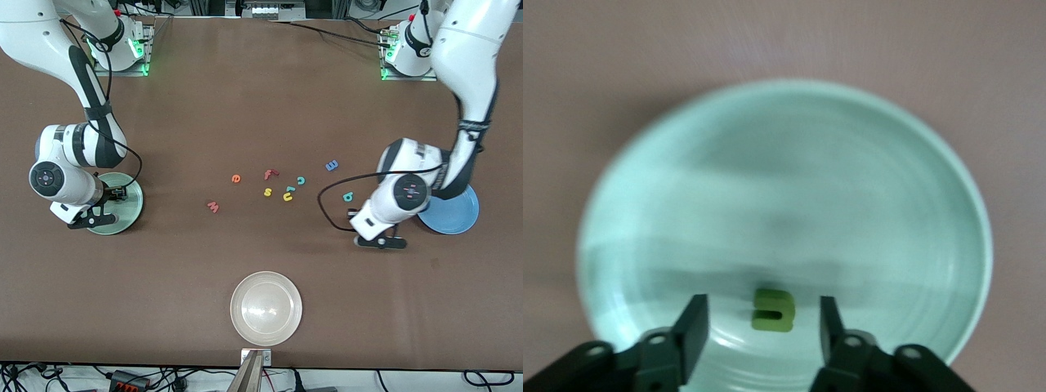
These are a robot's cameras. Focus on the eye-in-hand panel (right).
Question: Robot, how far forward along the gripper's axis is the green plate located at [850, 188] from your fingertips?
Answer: 0.6 cm

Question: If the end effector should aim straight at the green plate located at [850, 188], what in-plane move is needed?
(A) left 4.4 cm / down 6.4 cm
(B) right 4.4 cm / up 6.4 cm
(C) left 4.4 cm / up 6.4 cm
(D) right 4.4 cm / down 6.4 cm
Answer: (B)

